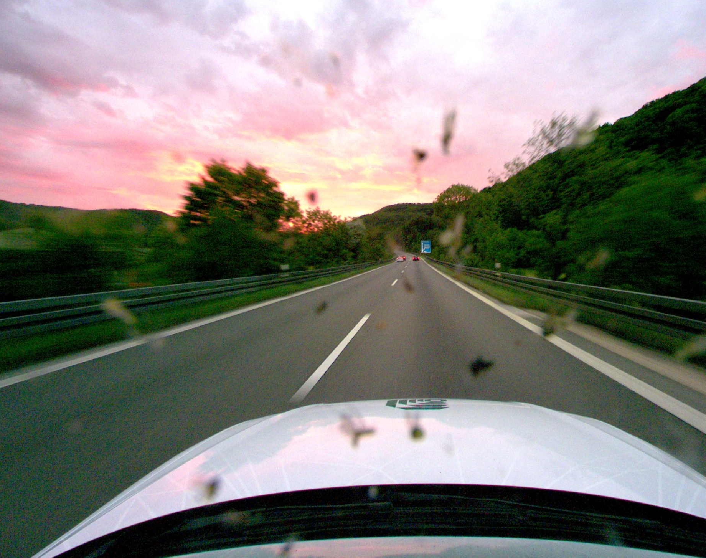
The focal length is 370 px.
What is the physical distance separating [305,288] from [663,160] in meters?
28.8

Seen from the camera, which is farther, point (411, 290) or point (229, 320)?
point (411, 290)

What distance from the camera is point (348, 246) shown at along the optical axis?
58.0 meters

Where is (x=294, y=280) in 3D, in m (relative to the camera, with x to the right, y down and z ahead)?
(-2.88, 0.05, 20.08)

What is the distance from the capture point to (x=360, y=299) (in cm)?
1462

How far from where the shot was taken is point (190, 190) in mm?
28955

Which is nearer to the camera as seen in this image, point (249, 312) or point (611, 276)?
point (249, 312)

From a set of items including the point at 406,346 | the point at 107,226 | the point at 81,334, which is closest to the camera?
the point at 406,346

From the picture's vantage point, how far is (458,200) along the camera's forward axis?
250 feet

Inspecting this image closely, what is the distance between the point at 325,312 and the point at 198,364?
5473mm

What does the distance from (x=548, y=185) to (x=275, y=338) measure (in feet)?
107

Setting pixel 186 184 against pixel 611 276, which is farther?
pixel 186 184

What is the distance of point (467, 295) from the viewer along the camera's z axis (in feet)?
49.5

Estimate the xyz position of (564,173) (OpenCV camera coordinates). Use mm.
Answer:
(19244, -9421, 30844)

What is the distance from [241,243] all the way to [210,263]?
3068 mm

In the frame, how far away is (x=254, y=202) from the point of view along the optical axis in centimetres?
2986

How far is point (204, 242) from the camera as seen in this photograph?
18860mm

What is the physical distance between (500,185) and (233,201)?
27.2 m

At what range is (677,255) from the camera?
14663 mm

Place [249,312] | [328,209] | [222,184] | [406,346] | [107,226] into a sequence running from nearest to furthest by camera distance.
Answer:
[406,346] < [249,312] < [107,226] < [222,184] < [328,209]

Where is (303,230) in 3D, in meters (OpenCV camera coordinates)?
(-6.98, -7.23, 56.71)

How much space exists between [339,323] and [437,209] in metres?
71.2

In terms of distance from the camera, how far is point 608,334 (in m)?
6.83
